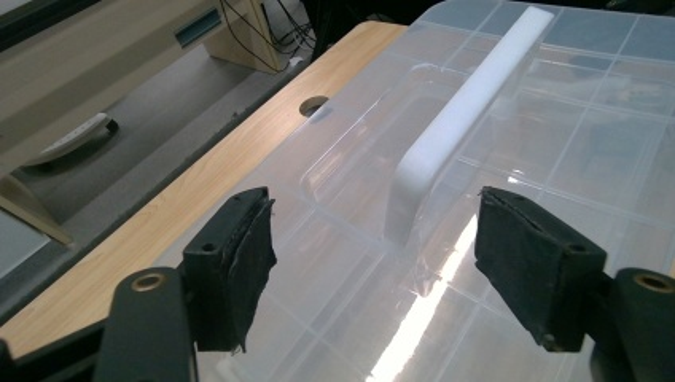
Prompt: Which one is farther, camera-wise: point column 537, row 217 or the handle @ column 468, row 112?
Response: the handle @ column 468, row 112

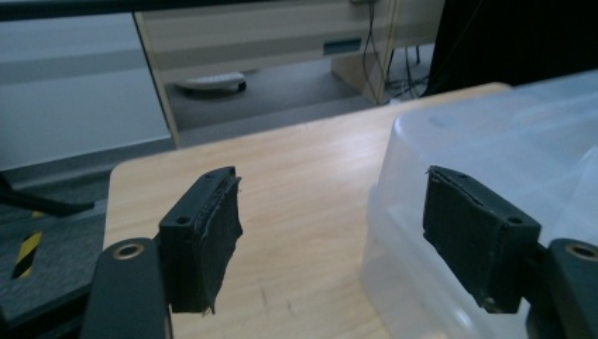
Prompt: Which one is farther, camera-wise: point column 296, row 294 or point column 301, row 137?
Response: point column 301, row 137

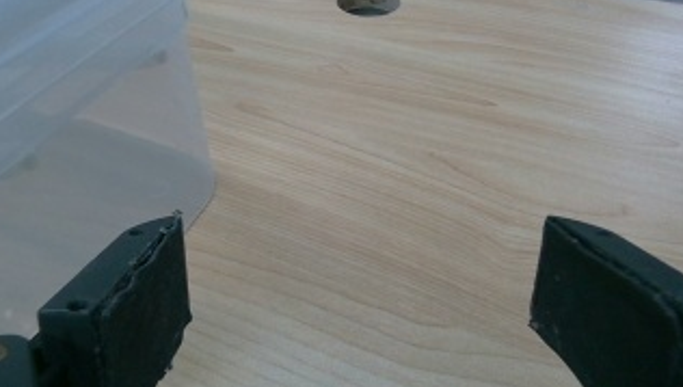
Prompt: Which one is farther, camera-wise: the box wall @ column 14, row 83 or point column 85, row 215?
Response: point column 85, row 215

